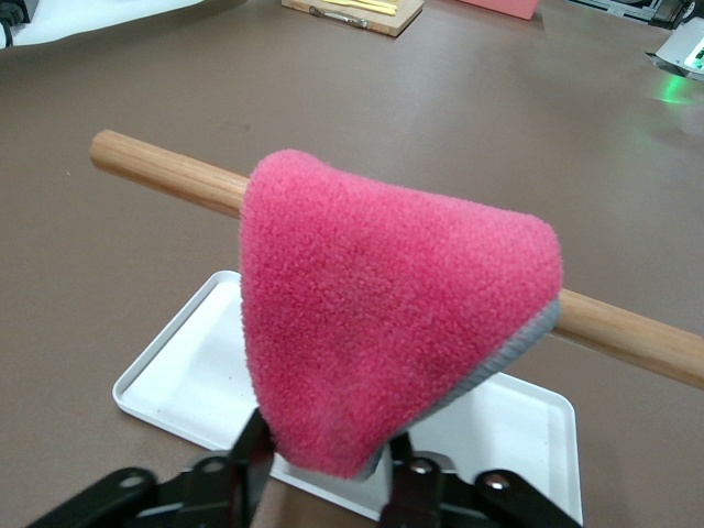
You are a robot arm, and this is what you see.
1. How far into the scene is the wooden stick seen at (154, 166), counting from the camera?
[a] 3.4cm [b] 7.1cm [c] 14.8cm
[c]
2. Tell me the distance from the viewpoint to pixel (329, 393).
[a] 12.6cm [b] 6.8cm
[a]
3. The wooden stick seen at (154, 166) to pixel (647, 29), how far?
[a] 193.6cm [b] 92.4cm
[a]
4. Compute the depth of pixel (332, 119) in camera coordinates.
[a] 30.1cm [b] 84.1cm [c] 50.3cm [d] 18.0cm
[c]
